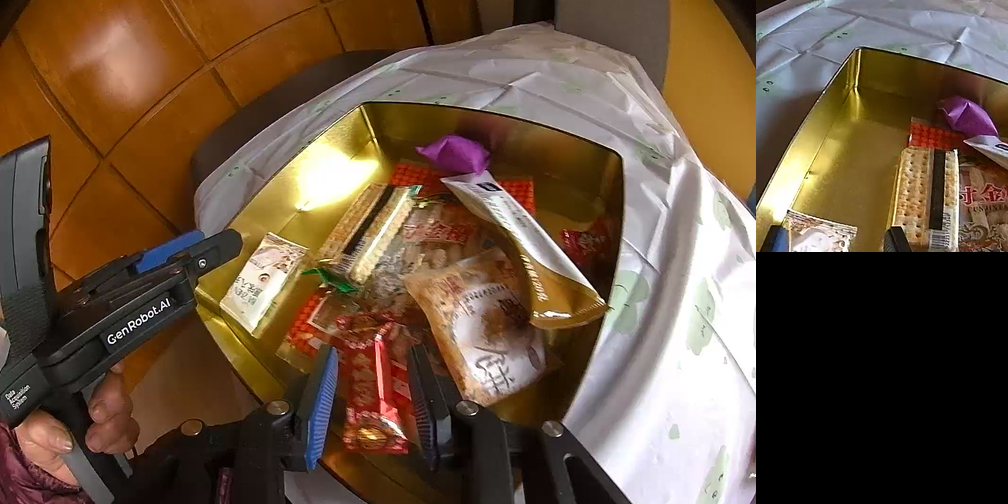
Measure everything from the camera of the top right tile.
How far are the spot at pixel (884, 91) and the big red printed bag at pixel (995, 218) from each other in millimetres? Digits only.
177
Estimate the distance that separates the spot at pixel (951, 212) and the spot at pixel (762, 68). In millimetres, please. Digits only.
262
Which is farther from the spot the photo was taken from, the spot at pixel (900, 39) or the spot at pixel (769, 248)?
spot at pixel (900, 39)
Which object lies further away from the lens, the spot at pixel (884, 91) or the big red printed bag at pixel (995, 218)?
spot at pixel (884, 91)
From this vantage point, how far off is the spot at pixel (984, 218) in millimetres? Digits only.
206
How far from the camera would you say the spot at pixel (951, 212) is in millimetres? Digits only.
196
